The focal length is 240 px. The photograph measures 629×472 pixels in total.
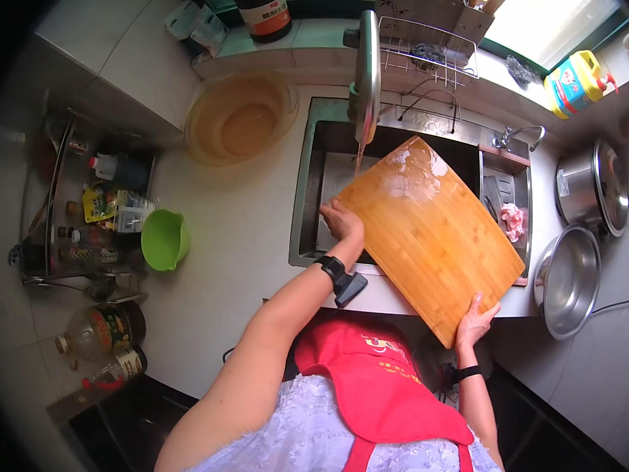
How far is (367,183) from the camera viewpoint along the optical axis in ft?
1.872

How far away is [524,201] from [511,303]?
307 mm

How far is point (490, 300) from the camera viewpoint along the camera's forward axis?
466 mm

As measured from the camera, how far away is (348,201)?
571mm

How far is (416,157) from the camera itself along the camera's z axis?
55.4 cm

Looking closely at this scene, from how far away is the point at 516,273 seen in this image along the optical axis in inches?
18.07

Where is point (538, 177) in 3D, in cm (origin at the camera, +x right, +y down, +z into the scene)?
(69.0, -19.7, 49.7)

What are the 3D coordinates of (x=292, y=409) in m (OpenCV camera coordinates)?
(-0.025, 0.167, 0.191)

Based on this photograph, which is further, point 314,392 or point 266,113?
point 266,113

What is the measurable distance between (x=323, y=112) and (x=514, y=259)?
24.82 inches

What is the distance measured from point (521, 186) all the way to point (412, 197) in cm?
40.0

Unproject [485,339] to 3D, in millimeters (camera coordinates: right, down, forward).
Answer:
(993, 603, 1063)

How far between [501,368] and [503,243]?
880 mm

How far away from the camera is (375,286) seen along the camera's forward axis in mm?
536

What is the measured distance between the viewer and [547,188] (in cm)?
49.1

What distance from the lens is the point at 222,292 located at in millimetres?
586

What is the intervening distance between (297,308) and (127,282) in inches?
21.14

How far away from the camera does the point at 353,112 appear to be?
53.5cm

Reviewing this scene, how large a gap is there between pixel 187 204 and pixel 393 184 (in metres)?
0.545
